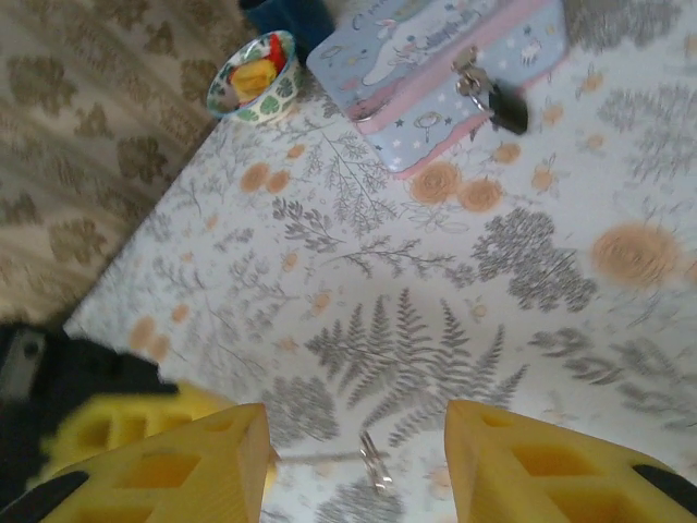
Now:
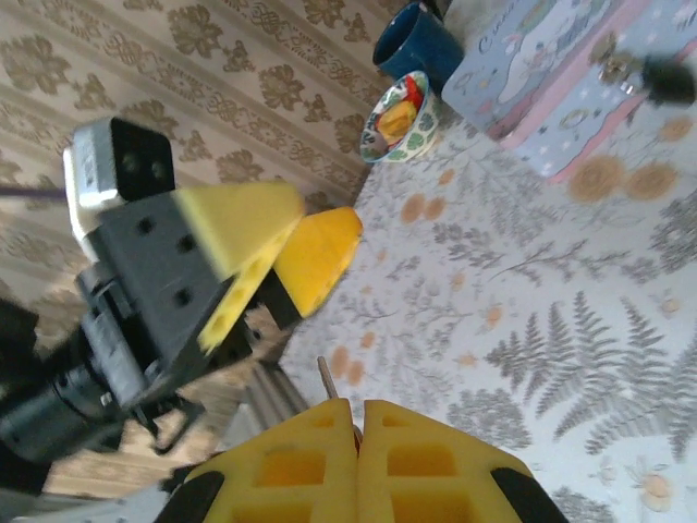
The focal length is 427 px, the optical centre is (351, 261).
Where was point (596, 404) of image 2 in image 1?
[404, 398]
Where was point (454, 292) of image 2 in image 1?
[284, 273]
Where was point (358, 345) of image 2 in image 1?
[168, 318]
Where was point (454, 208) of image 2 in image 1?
[299, 185]
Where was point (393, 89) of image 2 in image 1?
[255, 44]
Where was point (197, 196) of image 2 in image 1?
moved
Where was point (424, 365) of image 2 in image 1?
[240, 347]
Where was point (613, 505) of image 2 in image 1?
[404, 494]
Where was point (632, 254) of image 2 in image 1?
[456, 259]
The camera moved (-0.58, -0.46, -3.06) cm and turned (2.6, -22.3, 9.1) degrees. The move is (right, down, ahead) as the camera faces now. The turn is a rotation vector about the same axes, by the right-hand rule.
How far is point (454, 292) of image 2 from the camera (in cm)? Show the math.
In image 1: (284, 273)
Lens distortion: small
Corrected for the turn = (284, 273) rotated by (-2.6, 22.3, -9.1) degrees = (456, 290)
Parallax in x = 456 - 454 = 2 px, too small to triangulate
Depth by eye ≈ 39.7 cm
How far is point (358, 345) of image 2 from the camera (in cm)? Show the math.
In image 1: (168, 318)
Lens distortion: small
Corrected for the turn = (168, 318) rotated by (-2.6, 22.3, -9.1) degrees = (355, 346)
Parallax in x = 355 - 358 = -3 px, too small to triangulate
Depth by eye ≈ 48.9 cm
